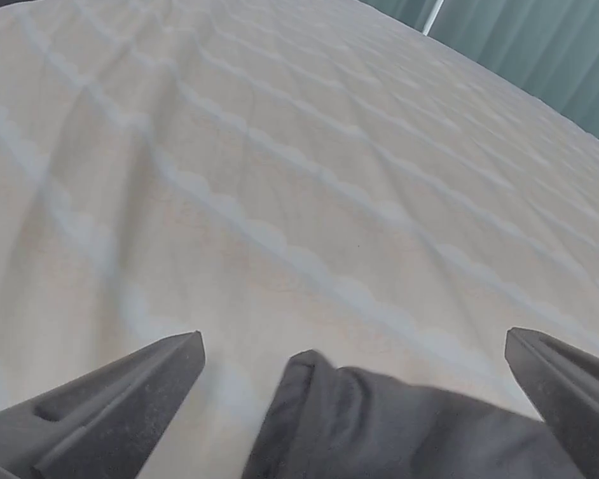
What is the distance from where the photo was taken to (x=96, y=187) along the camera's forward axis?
0.174 meters

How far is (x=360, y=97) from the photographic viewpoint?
0.353m

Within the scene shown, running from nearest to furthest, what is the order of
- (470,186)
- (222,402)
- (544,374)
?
(544,374) → (222,402) → (470,186)

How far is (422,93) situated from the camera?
43.1 centimetres

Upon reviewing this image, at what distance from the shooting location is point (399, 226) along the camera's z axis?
8.89 inches

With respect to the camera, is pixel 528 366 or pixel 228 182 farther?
pixel 228 182

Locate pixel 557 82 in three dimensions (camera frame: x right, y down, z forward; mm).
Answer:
(983, -570, 922)

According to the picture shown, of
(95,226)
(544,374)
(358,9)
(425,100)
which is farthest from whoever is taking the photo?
(358,9)

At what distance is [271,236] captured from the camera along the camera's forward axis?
0.192 metres

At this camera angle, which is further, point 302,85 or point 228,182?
point 302,85

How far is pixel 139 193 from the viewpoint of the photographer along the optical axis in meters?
0.183

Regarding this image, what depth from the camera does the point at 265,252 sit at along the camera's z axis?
0.604 feet

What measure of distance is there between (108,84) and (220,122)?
0.103 meters

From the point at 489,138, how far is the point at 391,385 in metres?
0.388

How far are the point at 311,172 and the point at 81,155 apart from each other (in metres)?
0.155

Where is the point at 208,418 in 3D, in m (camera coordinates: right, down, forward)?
(-0.037, 0.071, 0.126)

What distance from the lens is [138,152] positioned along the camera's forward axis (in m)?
0.199

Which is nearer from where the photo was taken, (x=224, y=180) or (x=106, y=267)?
(x=106, y=267)

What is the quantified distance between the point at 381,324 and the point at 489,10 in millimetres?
1327

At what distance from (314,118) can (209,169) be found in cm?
12.6

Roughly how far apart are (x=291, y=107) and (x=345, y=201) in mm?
123

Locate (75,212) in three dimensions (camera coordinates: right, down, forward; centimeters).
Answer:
(-11.9, -1.0, 16.1)

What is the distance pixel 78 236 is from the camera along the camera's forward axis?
15.3cm
